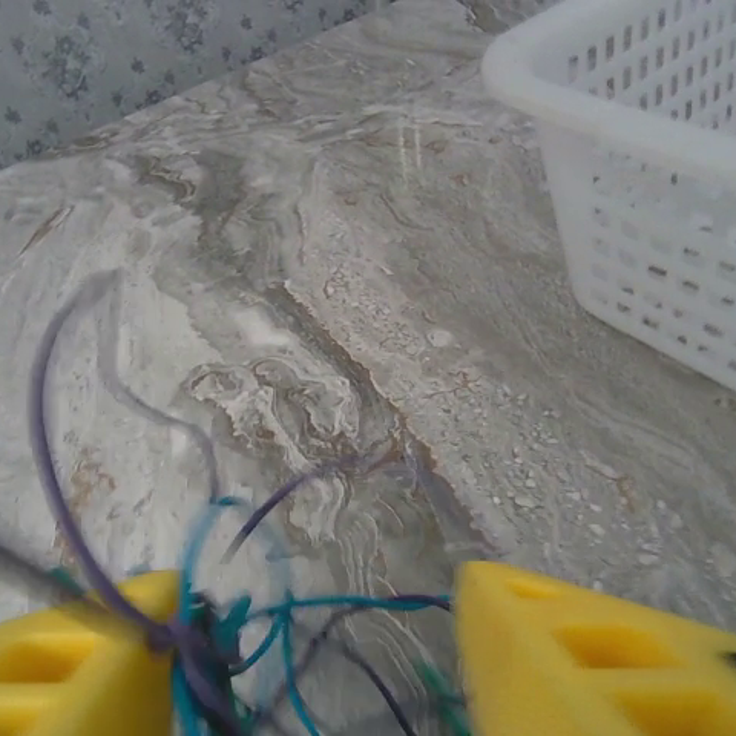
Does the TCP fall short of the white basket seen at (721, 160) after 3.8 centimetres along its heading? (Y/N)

Y

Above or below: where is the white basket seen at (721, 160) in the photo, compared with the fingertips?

above

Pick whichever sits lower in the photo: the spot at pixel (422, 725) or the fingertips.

the spot at pixel (422, 725)

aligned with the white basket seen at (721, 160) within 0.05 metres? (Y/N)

N

